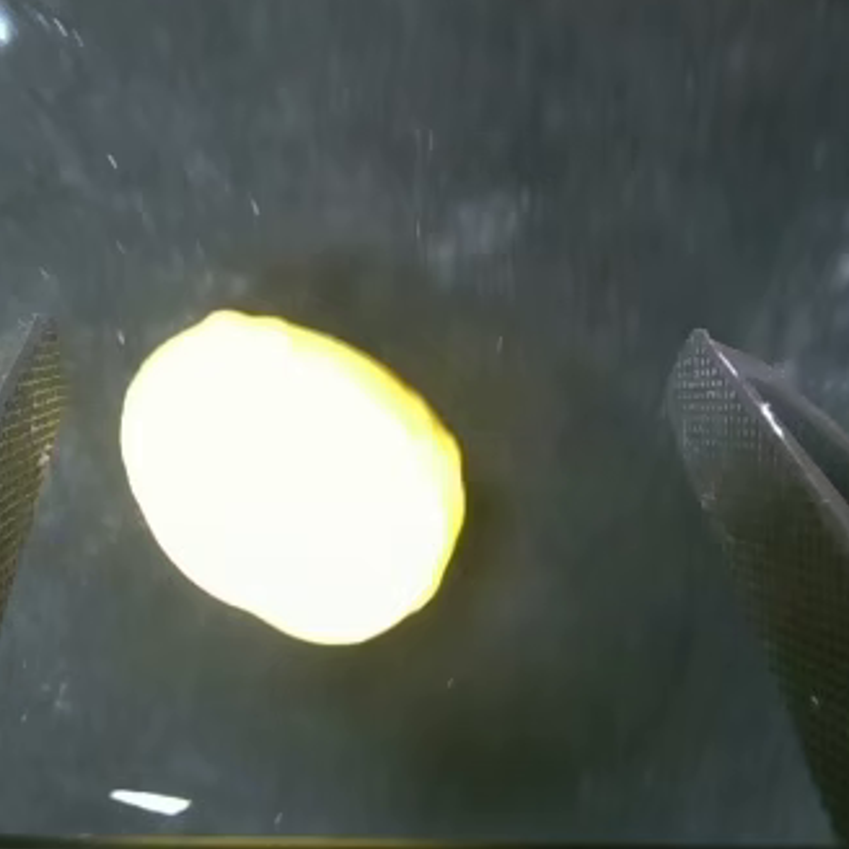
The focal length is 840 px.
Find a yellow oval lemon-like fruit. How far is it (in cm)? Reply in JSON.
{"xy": [293, 467], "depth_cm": 17.3}
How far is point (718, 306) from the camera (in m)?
0.203
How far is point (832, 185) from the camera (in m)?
0.196
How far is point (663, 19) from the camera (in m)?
0.192
